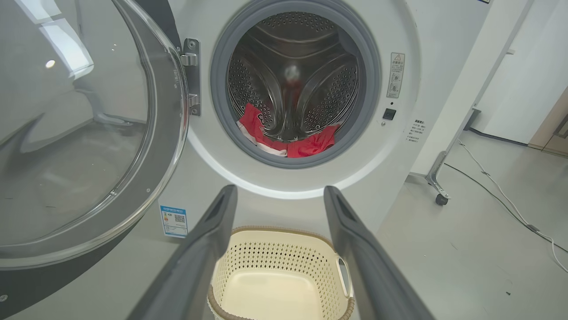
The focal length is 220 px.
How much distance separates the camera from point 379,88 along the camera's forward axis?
1.304ft

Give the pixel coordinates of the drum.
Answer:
(333, 88)

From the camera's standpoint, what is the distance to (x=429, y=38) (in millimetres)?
344

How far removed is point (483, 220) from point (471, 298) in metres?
0.545

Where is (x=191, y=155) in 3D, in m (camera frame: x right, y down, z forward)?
(-0.197, -0.033, 0.457)

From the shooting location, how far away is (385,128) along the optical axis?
1.415ft

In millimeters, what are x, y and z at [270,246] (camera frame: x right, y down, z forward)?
(-37, 189, 544)

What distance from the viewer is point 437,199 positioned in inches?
40.53

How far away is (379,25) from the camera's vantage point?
345mm

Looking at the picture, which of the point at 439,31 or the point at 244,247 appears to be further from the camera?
the point at 244,247

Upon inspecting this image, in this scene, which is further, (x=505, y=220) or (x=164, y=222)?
(x=505, y=220)

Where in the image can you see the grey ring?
[370,88]

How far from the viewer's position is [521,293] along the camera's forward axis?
0.660 m

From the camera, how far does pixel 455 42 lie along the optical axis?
0.348 metres

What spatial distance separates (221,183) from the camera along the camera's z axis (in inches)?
19.39

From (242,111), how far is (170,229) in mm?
373

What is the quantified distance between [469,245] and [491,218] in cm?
34.1

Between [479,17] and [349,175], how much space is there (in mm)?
344

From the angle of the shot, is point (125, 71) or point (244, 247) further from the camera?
point (244, 247)
